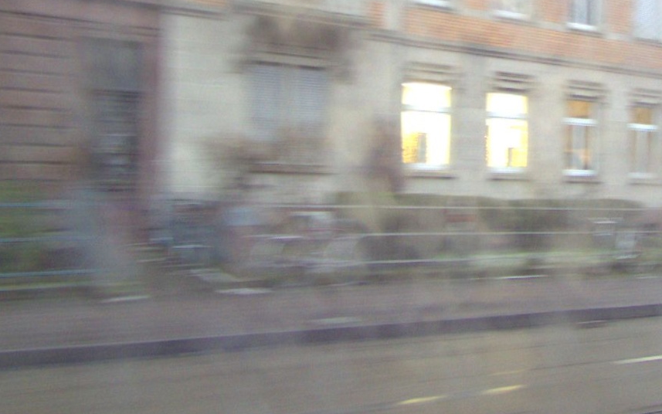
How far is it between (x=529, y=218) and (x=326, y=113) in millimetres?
6045

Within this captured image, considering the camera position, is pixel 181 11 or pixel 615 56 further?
pixel 615 56

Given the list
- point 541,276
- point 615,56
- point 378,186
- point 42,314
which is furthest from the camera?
point 615,56

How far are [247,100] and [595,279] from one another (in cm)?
863

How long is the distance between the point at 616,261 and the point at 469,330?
18.5 ft

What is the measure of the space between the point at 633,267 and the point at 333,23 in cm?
812

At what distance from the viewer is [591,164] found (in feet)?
69.2

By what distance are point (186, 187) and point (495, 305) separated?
8.63 metres

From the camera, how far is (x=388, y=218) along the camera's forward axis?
12.9 m

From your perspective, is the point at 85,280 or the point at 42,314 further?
the point at 85,280

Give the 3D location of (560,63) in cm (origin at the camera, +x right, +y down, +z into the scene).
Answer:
(634, -382, 2032)

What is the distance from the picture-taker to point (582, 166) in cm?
2099

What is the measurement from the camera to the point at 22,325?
27.5ft

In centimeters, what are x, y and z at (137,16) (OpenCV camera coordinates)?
(-389, -376, 1627)

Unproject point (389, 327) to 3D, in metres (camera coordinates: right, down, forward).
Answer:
(0.70, 1.34, 8.87)

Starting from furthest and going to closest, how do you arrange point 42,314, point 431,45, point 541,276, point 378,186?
point 431,45, point 378,186, point 541,276, point 42,314

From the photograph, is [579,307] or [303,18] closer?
[579,307]

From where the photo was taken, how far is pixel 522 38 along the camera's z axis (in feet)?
64.8

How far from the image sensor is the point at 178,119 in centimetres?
1647

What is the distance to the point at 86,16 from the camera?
1587 centimetres

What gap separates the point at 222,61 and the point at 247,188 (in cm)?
663

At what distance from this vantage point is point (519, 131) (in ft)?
66.4

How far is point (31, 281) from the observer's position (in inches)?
396
